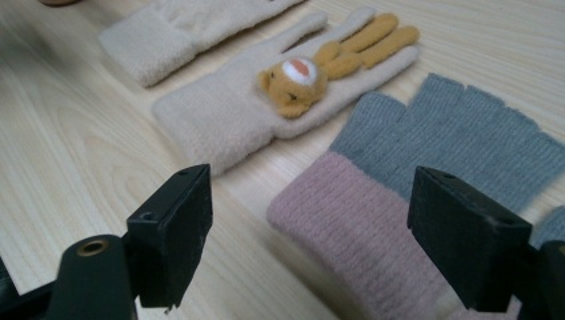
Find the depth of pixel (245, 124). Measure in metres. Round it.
approximately 0.17 m
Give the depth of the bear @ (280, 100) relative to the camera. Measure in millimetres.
approximately 181 mm
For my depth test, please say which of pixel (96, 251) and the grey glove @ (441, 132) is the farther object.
the grey glove @ (441, 132)
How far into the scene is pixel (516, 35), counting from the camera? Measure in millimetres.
approximately 231 mm
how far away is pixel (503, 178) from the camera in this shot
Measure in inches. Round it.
approximately 6 in
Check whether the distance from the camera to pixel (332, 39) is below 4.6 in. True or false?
false
